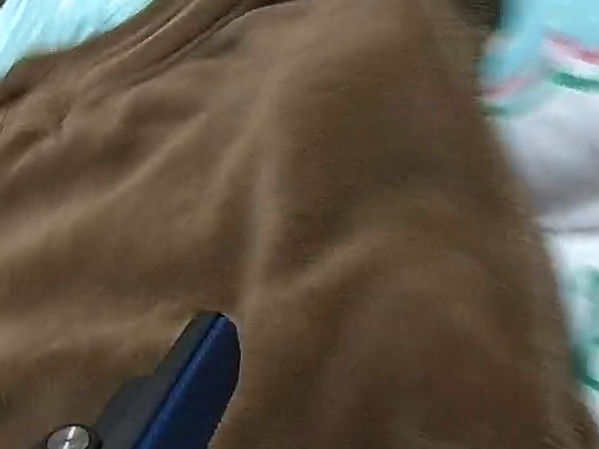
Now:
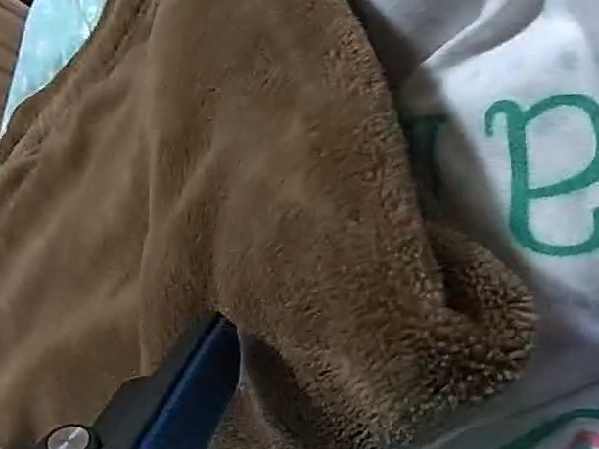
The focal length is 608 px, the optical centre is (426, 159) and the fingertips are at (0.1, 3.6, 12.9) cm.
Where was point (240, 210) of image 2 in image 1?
[387, 309]
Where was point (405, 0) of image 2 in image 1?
[547, 175]
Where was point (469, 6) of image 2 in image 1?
[591, 196]
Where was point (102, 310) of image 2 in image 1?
[159, 332]
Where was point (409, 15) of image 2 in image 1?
[545, 186]
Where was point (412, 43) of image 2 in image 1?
[536, 206]
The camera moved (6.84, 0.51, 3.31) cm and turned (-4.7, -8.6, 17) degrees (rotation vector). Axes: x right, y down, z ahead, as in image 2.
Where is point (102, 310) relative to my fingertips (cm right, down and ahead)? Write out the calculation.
Same point in image 1: (159, 332)
Lens distortion: too large to triangulate
Estimated depth ≈ 19.9 cm
Right of the camera ≈ -12.1 cm
Down from the camera ≈ 5.6 cm
From the fingertips = (right, down, depth) − fingertips = (-12.1, 5.6, 19.9) − (0.1, 3.6, 12.9) = (-12.2, 2.0, 7.0) cm
Between the fingers? no
